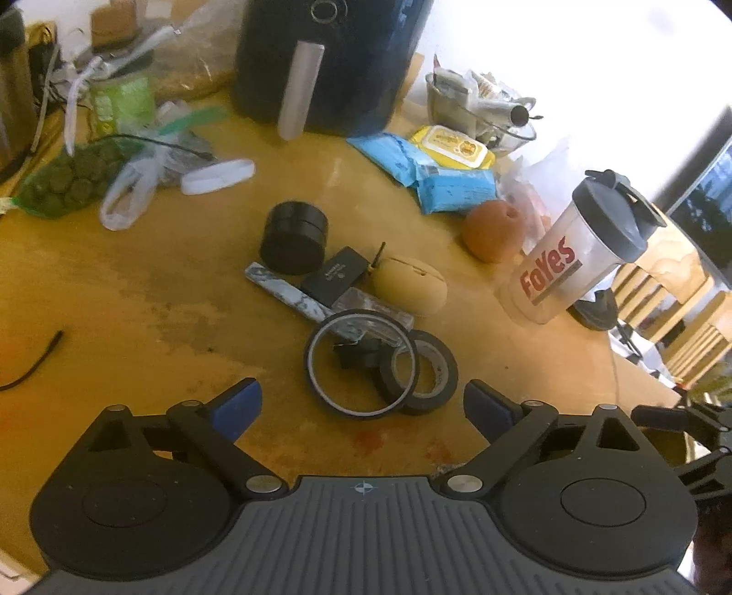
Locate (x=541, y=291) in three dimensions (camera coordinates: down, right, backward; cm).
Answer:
(-1.5, 18.5, -32.1)

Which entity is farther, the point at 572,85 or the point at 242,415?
the point at 572,85

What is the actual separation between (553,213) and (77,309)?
0.567 m

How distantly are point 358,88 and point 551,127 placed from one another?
463 mm

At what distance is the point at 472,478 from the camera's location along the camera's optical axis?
6.2 cm

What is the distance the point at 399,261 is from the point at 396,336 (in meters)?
0.076

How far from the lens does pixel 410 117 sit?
57.4 centimetres

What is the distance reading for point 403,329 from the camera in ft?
0.882

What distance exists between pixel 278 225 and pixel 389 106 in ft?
1.043

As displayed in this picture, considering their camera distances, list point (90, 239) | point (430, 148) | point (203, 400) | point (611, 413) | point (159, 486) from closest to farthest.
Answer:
point (159, 486) < point (611, 413) < point (203, 400) < point (90, 239) < point (430, 148)

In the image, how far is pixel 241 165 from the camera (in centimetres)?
35.6

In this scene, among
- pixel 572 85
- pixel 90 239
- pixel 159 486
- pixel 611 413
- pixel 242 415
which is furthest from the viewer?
pixel 572 85

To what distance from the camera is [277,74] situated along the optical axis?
0.360 metres

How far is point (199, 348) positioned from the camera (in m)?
0.250

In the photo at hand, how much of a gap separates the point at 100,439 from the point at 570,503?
11.4 cm

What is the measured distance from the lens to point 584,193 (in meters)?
0.248

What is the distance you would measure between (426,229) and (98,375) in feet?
1.244

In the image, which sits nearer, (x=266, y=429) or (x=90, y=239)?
(x=266, y=429)

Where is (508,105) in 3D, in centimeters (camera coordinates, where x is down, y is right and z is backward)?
(-26.6, 19.3, -36.6)

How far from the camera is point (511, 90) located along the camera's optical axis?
0.535 metres

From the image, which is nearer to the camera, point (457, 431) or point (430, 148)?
point (457, 431)

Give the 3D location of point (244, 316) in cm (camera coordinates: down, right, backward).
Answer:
(0.9, -10.0, -27.6)

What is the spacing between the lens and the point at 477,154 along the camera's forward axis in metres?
0.469
